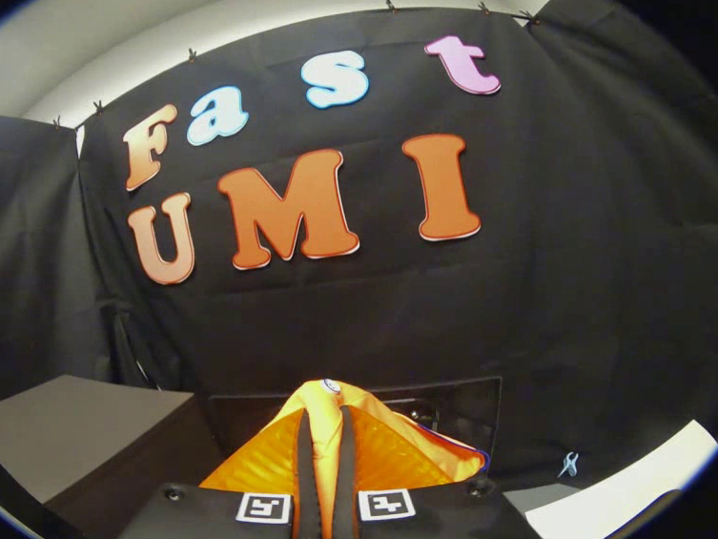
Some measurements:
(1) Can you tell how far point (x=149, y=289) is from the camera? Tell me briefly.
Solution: Estimated at 93.6 centimeters.
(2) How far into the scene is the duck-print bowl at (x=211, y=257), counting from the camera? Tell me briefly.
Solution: There isn't a duck-print bowl in this view.
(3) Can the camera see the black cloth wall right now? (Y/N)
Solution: Y
